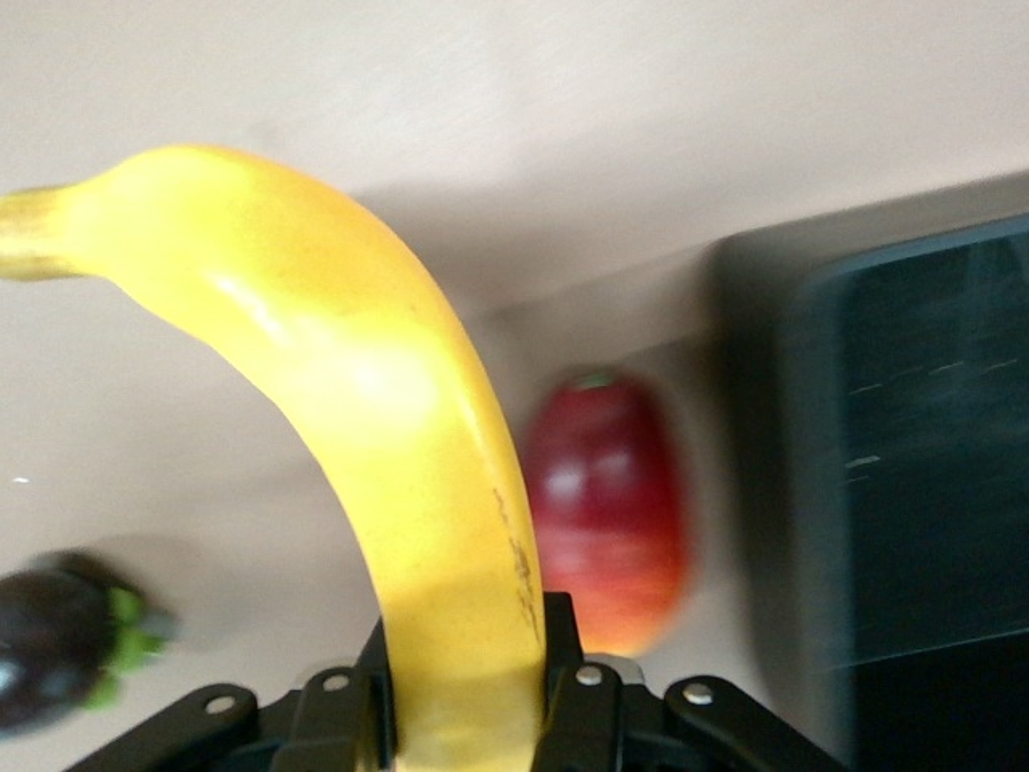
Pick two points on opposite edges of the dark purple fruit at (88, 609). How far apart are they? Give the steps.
True span ≈ 6.1 cm
Opposite edges: (88, 555), (88, 708)
Span in the image = 708 - 555 = 153 px
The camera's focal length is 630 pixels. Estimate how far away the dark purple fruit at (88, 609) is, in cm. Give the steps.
Distance = focal length × true span / span in the image = 630 × 6.1 / 153 = 25.1 cm
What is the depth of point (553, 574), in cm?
22.0
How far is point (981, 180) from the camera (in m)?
0.226
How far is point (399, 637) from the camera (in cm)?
11.8
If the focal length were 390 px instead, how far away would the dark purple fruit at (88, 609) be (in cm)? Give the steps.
Distance = focal length × true span / span in the image = 390 × 6.1 / 153 = 15.5 cm
